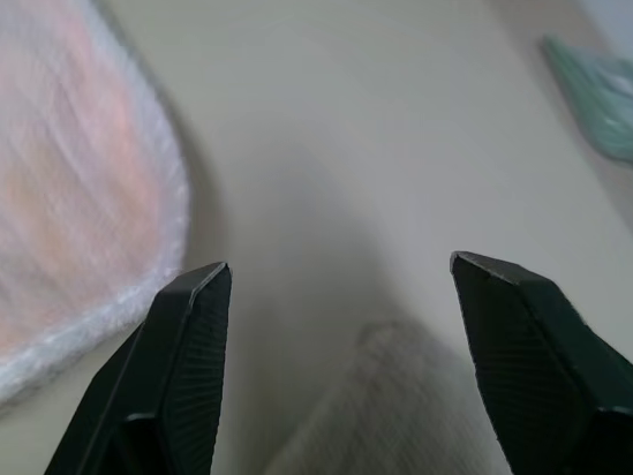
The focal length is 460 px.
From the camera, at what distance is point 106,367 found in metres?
0.065

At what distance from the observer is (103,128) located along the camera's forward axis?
166mm

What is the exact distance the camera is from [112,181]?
157 mm

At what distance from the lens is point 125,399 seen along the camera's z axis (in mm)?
58

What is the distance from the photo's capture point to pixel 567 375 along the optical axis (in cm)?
6.2

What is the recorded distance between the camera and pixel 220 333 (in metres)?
0.087

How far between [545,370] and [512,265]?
2.7 centimetres

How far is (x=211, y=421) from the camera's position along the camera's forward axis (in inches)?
2.97

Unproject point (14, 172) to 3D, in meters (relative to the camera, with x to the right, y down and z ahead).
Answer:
(-0.097, -0.021, 0.141)

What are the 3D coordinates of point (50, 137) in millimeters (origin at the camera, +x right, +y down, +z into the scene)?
(-92, -35, 153)

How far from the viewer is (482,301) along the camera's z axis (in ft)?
0.287

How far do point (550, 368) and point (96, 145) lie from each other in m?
0.157

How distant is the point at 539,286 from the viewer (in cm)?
7.6

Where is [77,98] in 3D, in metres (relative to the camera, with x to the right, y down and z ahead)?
(-0.089, -0.052, 0.167)
